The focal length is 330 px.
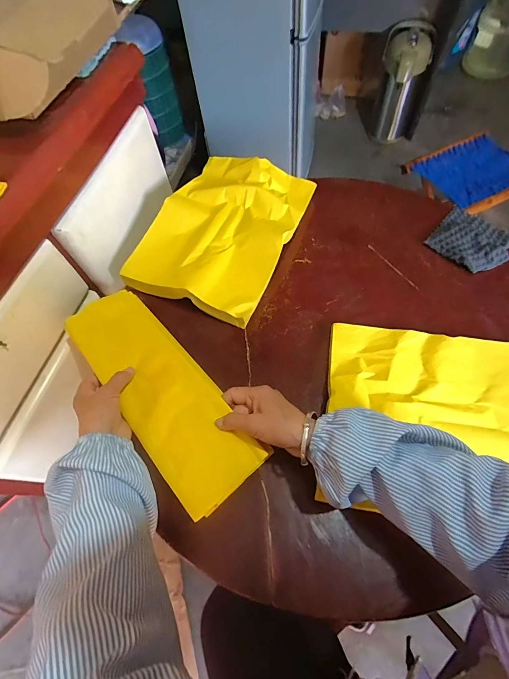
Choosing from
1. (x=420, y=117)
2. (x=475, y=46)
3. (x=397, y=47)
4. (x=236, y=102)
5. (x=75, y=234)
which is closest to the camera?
(x=75, y=234)

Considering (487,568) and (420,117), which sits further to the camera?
(420,117)

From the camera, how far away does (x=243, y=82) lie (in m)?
1.103

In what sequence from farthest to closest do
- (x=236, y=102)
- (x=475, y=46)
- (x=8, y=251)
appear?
(x=475, y=46) > (x=236, y=102) > (x=8, y=251)

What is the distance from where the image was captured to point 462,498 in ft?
0.980

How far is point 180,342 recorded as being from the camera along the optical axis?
0.567m

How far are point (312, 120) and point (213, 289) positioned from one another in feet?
4.003

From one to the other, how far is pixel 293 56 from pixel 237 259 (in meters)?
0.826

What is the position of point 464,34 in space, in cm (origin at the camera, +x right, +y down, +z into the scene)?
(110.0, -160.2, 172.9)

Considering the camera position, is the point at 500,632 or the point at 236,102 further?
the point at 236,102

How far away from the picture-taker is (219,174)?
2.265 feet

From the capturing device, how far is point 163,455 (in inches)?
16.55

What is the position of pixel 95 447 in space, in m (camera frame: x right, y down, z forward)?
(-0.174, 0.118, 0.361)

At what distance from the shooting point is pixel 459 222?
0.629 m

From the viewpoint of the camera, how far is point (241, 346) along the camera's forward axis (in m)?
0.544

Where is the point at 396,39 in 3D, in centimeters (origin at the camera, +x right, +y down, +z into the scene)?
(55.5, -117.0, 128.6)

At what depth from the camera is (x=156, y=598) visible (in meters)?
0.303

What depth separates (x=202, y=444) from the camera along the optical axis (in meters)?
0.424

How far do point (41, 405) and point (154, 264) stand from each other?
1.008 feet

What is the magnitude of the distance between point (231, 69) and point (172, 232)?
0.816 m

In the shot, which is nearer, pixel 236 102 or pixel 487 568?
pixel 487 568

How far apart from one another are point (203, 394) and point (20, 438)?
32.6 cm

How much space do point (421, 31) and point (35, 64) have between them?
159.0 cm
